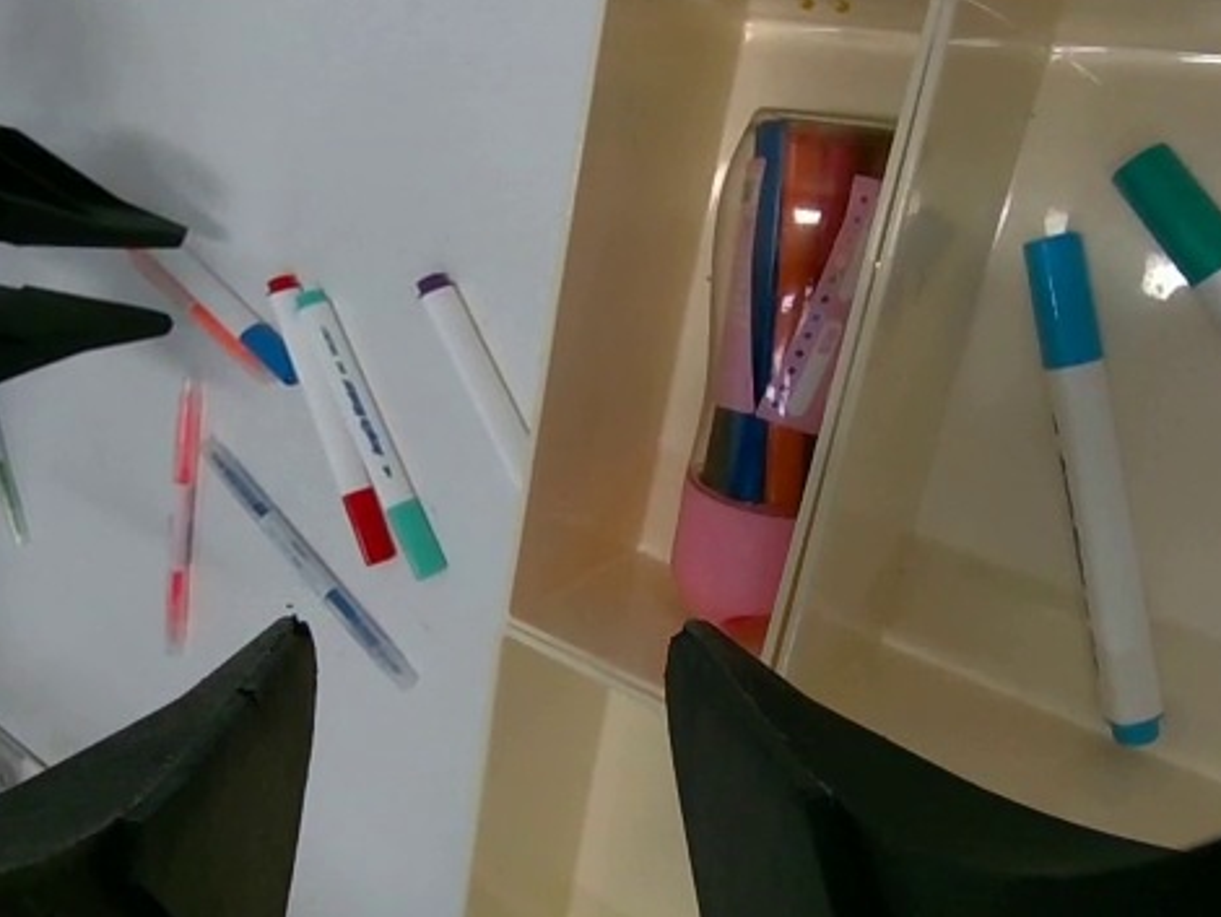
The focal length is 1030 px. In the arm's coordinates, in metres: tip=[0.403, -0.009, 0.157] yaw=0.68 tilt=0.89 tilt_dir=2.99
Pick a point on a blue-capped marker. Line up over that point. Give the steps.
Blue-capped marker: pixel (1058, 284)
Spot straight below the gripper: (890, 456)
Error right in the image ~ 0.038 m
Error up in the image ~ 0.047 m
Image right, in the arm's axes = (cos(yaw), sin(yaw)) = (cos(0.68), sin(0.68)) = (0.778, 0.629)
Image up, in the arm's axes = (-sin(yaw), cos(yaw)) = (-0.629, 0.778)
Move = error right * image right + error up * image up = 0.038 * (0.778, 0.629) + 0.047 * (-0.629, 0.778) = (0.000, 0.060) m
Goal = tip + move = (0.403, -0.009) + (0.000, 0.060) = (0.403, 0.051) m
Distance to move = sqrt(0.000**2 + 0.060**2) = 0.060 m
Lined up to begin with (within 0.02 m)? 0.060 >= 0.02, so no
